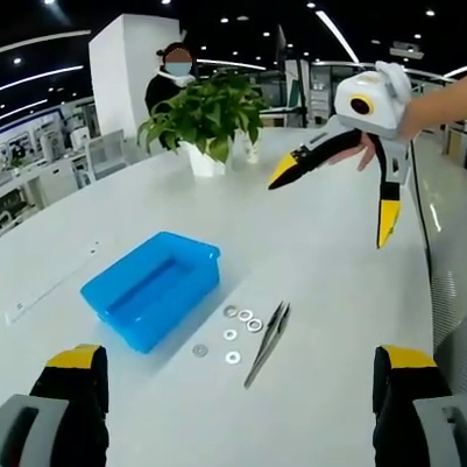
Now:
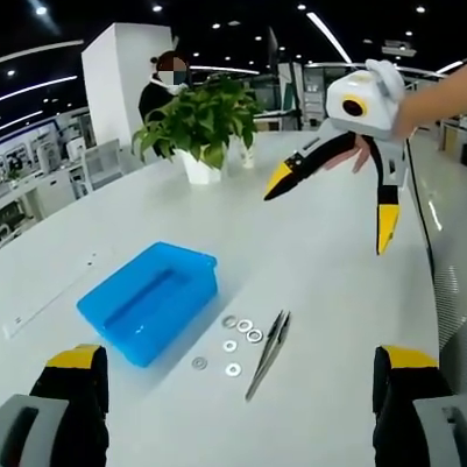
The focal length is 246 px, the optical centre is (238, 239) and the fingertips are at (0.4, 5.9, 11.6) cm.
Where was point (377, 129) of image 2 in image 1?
[383, 128]
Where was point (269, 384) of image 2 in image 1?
[267, 372]
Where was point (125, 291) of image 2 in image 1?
[128, 279]
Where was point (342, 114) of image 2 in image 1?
[350, 112]
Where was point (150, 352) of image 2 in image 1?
[152, 339]
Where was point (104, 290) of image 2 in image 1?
[107, 277]
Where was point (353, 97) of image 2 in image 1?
[361, 95]
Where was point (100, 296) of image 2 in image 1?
[104, 282]
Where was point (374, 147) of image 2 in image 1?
[379, 145]
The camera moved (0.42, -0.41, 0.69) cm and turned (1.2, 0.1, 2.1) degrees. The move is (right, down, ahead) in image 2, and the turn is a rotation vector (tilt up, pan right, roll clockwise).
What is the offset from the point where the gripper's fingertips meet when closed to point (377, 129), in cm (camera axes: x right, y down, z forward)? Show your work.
In image 1: (383, 128)
Lens distortion: too large to triangulate
Depth: about 20.8 cm
Right of the camera: about 14.5 cm
Down from the camera: about -11.4 cm
Offset = (right, down, depth) - fingertips = (14.5, -11.4, 20.8) - (0.4, 5.9, 11.6) = (14.1, -17.3, 9.2) cm
Between the fingers? no
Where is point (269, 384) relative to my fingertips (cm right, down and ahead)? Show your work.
In image 1: (267, 372)
Lens distortion: too large to triangulate
Depth: about 20.9 cm
Right of the camera: about 3.0 cm
Down from the camera: about 14.2 cm
Offset = (right, down, depth) - fingertips = (3.0, 14.2, 20.9) - (0.4, 5.9, 11.6) = (2.6, 8.3, 9.3) cm
Between the fingers? no
